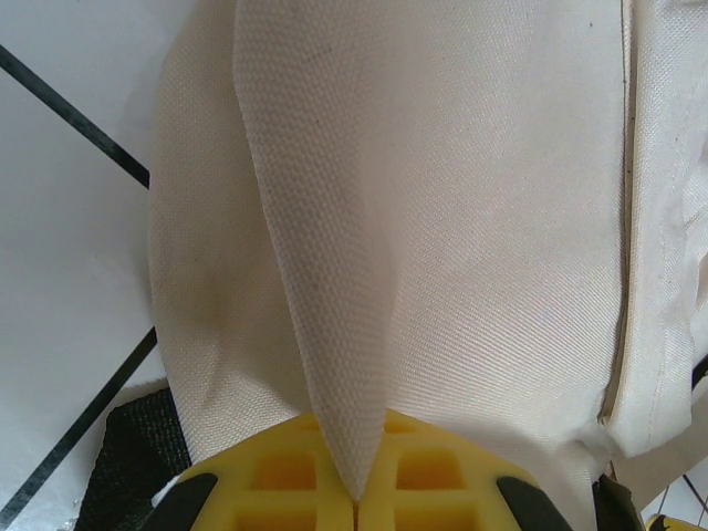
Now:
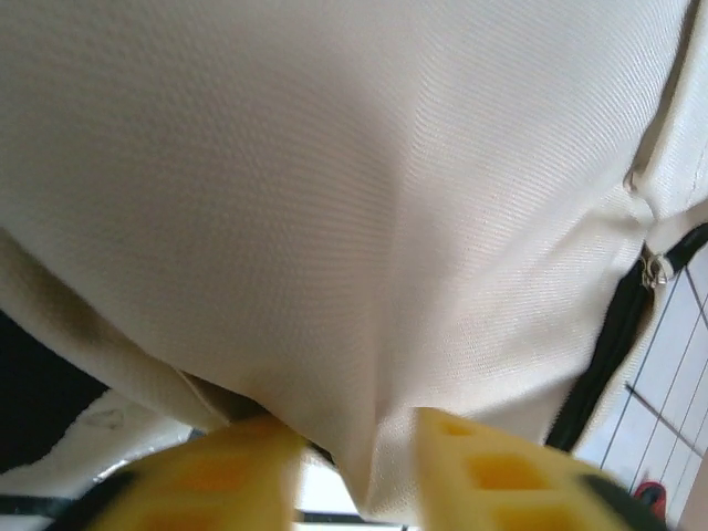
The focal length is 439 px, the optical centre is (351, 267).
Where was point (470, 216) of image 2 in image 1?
hidden
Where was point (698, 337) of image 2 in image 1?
out of view
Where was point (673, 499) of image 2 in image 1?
out of view
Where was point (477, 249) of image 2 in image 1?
hidden
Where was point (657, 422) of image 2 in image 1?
out of view
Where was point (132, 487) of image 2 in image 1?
on the gripper
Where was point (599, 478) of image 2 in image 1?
on the gripper
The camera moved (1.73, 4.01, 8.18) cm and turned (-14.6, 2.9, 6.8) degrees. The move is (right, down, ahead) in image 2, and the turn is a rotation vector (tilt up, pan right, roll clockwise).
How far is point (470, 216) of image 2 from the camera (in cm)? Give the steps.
Match in image 1: hidden, so can't triangulate
Depth by eye ≈ 11.5 cm
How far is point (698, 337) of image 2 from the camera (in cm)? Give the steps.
Match in image 1: out of view, so can't triangulate
Depth by eye ≈ 39.2 cm
